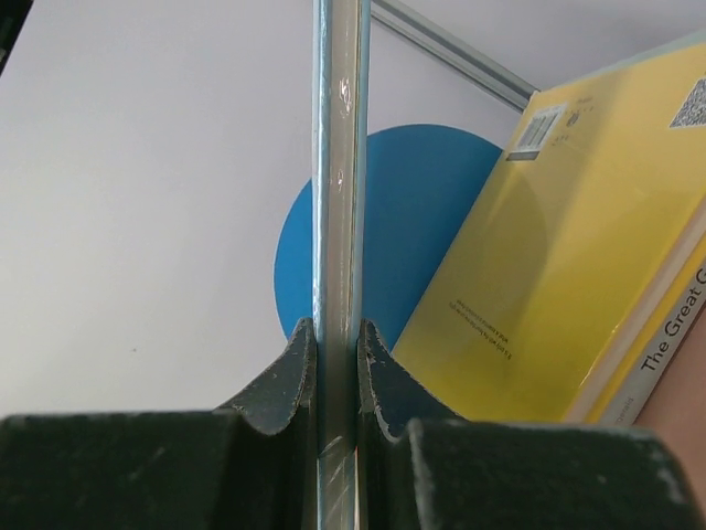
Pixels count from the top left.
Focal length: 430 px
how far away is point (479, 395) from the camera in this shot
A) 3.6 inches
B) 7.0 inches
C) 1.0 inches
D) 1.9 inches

B) 7.0 inches

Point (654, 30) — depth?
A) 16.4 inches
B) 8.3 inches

A) 16.4 inches

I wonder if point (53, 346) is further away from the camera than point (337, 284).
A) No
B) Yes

B) Yes

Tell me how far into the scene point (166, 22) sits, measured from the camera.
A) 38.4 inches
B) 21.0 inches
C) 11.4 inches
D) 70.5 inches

B) 21.0 inches

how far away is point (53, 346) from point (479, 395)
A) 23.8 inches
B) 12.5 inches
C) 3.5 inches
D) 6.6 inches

A) 23.8 inches

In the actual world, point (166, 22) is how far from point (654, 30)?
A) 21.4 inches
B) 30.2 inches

A) 21.4 inches

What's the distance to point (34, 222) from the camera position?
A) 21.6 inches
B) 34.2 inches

A) 21.6 inches

